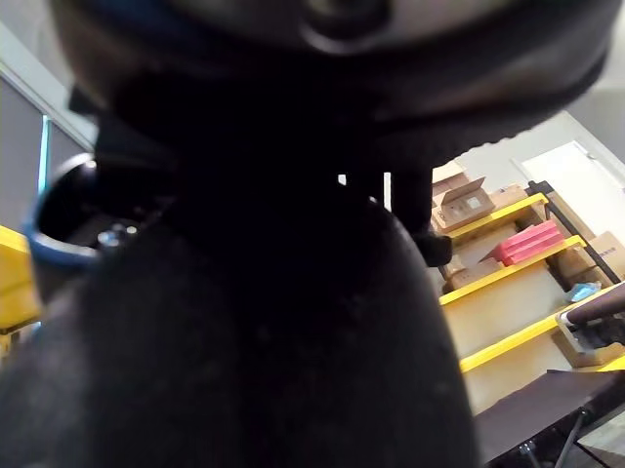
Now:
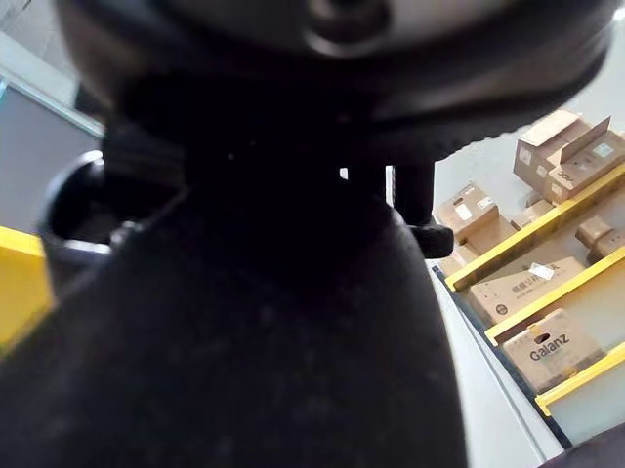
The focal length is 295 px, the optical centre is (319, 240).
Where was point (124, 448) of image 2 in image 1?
on the gripper
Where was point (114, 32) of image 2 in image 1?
on the gripper
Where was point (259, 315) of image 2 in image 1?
moved
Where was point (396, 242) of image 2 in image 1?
on the gripper
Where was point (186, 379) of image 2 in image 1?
on the gripper
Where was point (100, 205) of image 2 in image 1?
on the gripper
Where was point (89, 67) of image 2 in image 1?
on the gripper
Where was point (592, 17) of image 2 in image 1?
on the gripper
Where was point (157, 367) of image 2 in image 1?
on the gripper
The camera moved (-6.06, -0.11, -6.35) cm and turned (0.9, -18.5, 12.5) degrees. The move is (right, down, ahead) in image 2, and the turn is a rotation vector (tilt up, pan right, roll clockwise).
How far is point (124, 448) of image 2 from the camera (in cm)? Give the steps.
Match in image 1: it moves with the camera, so can't triangulate
Depth: about 3.5 cm
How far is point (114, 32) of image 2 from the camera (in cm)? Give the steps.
Match in image 1: it moves with the camera, so can't triangulate
Depth: about 4.4 cm
